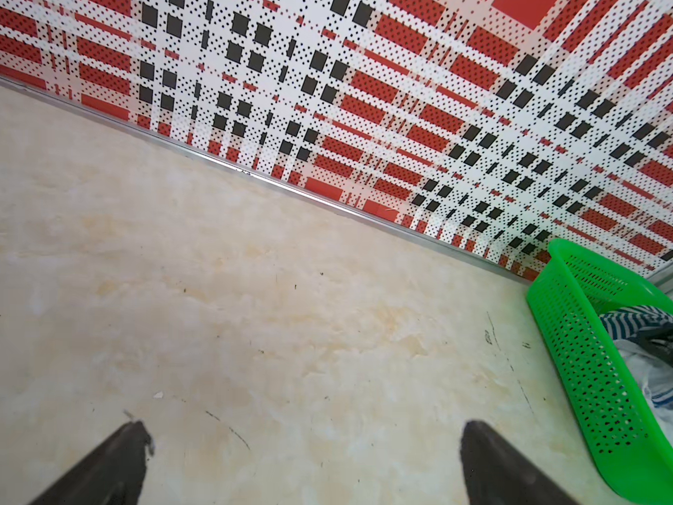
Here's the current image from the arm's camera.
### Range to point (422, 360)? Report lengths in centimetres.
43.0 centimetres

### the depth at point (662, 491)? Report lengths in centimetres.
39.0 centimetres

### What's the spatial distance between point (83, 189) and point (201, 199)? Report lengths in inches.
5.3 inches

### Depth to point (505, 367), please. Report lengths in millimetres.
494 millimetres

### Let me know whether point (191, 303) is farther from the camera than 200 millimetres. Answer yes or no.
yes

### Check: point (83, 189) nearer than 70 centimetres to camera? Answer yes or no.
yes

